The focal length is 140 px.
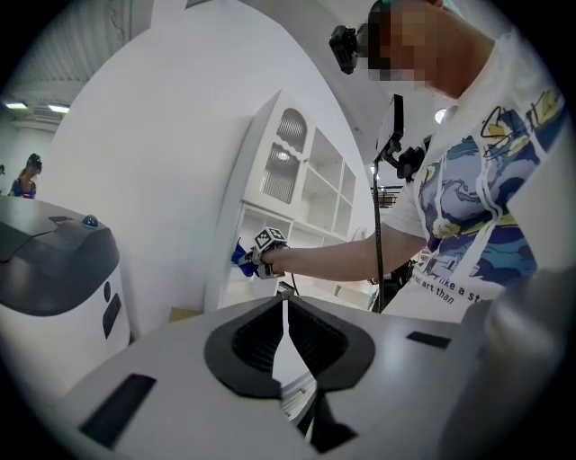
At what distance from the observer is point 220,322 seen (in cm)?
6.5

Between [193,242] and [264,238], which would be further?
[193,242]

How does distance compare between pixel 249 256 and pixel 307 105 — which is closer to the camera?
pixel 249 256

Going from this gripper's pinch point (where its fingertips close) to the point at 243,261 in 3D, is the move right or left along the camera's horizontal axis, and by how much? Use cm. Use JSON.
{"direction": "left", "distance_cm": 16.1}

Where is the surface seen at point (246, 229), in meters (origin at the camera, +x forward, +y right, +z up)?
(0.776, -0.232, 0.008)

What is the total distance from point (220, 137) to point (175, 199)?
385 millimetres

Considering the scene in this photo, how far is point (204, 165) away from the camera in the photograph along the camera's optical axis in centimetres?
55.7

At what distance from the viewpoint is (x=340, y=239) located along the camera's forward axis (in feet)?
3.541

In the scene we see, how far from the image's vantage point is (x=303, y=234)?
3.623ft

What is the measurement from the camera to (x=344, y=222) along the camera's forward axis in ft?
3.749

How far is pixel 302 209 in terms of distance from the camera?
3.423 feet

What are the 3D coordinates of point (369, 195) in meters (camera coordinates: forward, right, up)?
(2.132, 1.469, 0.626)

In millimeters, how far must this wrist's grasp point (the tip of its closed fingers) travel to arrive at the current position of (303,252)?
268

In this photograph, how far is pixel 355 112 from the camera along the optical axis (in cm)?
306.9

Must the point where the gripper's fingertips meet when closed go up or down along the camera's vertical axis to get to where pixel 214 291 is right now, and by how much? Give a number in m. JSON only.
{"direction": "down", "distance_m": 0.209}

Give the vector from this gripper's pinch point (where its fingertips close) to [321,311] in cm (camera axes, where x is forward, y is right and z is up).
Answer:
(-3.1, 1.5, 0.1)

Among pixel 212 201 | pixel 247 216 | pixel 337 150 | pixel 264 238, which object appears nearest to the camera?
pixel 264 238

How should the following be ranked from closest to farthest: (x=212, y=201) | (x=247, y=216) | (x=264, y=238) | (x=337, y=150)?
1. (x=264, y=238)
2. (x=212, y=201)
3. (x=247, y=216)
4. (x=337, y=150)

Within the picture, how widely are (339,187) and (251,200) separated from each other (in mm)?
740

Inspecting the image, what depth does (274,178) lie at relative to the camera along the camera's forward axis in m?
0.576

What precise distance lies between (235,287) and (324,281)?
841 mm

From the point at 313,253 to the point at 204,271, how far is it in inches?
21.90

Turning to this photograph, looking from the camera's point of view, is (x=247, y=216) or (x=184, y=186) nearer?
(x=184, y=186)

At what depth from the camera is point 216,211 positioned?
2.033ft

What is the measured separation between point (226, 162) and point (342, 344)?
0.770 metres

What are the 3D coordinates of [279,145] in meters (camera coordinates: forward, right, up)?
(0.559, -0.029, 0.388)

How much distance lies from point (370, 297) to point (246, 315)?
5.833 feet
